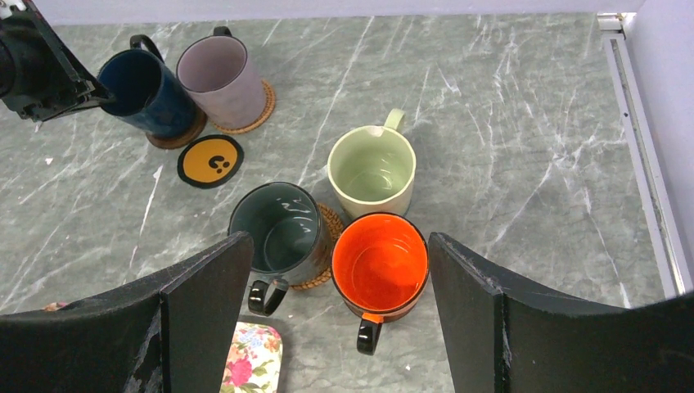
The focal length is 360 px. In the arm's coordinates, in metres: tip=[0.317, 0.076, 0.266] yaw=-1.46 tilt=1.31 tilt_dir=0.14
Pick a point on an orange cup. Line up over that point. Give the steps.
Orange cup: at (379, 266)
Spot straight below the gripper: (377, 310)
Offset right in the image ≈ 0.004 m
Offset up in the image ≈ 0.047 m
Image right, in the arm's axes = (cos(yaw), sin(yaw)) = (cos(-1.46), sin(-1.46)) = (0.111, -0.994)
Image up, in the arm's axes = (-sin(yaw), cos(yaw)) = (0.994, 0.111)
Move = offset right * image right + offset up * image up = 0.004 * (0.111, -0.994) + 0.047 * (0.994, 0.111) = (0.047, 0.001) m
New position = tip + move = (0.317, 0.076) + (0.047, 0.001) = (0.364, 0.077) m
Distance to move = sqrt(0.047^2 + 0.001^2) = 0.047 m
Lined up already (within 0.02 m)? 0.047 >= 0.02, so no
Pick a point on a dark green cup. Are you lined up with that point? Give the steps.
Dark green cup: at (276, 213)
Spot straight below the gripper: (377, 310)
Offset right in the image ≈ -0.103 m
Offset up in the image ≈ 0.097 m
Image right, in the arm's axes = (cos(yaw), sin(yaw)) = (cos(-1.46), sin(-1.46)) = (0.111, -0.994)
Image up, in the arm's axes = (-sin(yaw), cos(yaw)) = (0.994, 0.111)
Move = offset right * image right + offset up * image up = -0.103 * (0.111, -0.994) + 0.097 * (0.994, 0.111) = (0.085, 0.113) m
New position = tip + move = (0.317, 0.076) + (0.085, 0.113) = (0.402, 0.189) m
Distance to move = sqrt(0.085^2 + 0.113^2) = 0.141 m
Lined up (within 0.02 m)? 0.141 >= 0.02, so no
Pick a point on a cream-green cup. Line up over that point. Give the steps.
Cream-green cup: at (371, 160)
Spot straight below the gripper: (377, 310)
Offset right in the image ≈ 0.001 m
Offset up in the image ≈ 0.161 m
Image right, in the arm's axes = (cos(yaw), sin(yaw)) = (cos(-1.46), sin(-1.46)) = (0.111, -0.994)
Image up, in the arm's axes = (-sin(yaw), cos(yaw)) = (0.994, 0.111)
Move = offset right * image right + offset up * image up = 0.001 * (0.111, -0.994) + 0.161 * (0.994, 0.111) = (0.160, 0.017) m
New position = tip + move = (0.317, 0.076) + (0.160, 0.017) = (0.477, 0.093) m
Distance to move = sqrt(0.160^2 + 0.017^2) = 0.161 m
Lined up already (within 0.02 m)? 0.161 >= 0.02, so no
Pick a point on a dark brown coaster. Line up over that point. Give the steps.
Dark brown coaster: at (167, 143)
Spot straight below the gripper: (377, 310)
Offset right in the image ≈ -0.286 m
Offset up in the image ≈ 0.225 m
Image right, in the arm's axes = (cos(yaw), sin(yaw)) = (cos(-1.46), sin(-1.46)) = (0.111, -0.994)
Image up, in the arm's axes = (-sin(yaw), cos(yaw)) = (0.994, 0.111)
Move = offset right * image right + offset up * image up = -0.286 * (0.111, -0.994) + 0.225 * (0.994, 0.111) = (0.192, 0.309) m
New position = tip + move = (0.317, 0.076) + (0.192, 0.309) = (0.509, 0.385) m
Distance to move = sqrt(0.192^2 + 0.309^2) = 0.364 m
Lined up already (within 0.02 m)? 0.364 >= 0.02, so no
